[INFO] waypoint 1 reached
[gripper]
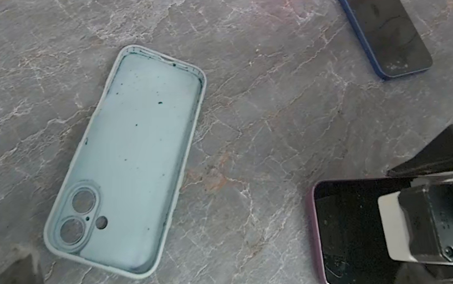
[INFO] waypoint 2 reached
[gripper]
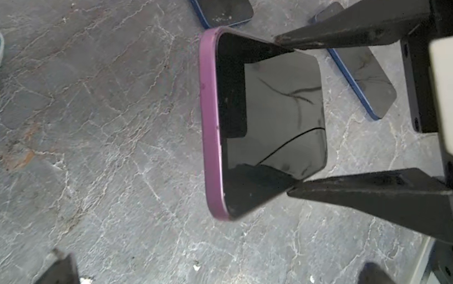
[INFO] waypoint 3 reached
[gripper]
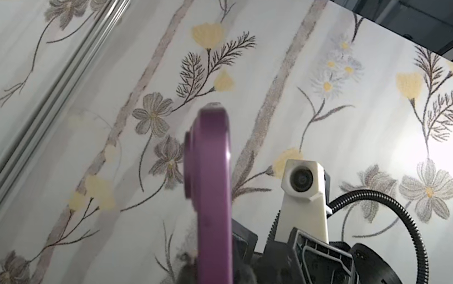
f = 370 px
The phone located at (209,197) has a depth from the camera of 8.5 centimeters.
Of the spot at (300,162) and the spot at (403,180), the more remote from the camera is the spot at (403,180).
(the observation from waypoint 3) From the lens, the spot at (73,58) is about 87.2 centimeters away.
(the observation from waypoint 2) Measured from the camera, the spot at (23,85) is 25.3 centimeters away.
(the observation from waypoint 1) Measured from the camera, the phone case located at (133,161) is 27.7 centimeters away.
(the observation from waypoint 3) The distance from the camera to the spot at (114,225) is 84.9 centimeters.
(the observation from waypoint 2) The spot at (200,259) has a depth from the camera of 29.9 centimeters.
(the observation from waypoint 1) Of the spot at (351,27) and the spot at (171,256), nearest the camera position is the spot at (171,256).
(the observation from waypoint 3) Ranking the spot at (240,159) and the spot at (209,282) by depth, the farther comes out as the spot at (240,159).
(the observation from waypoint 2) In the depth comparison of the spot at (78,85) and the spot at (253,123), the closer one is the spot at (253,123).
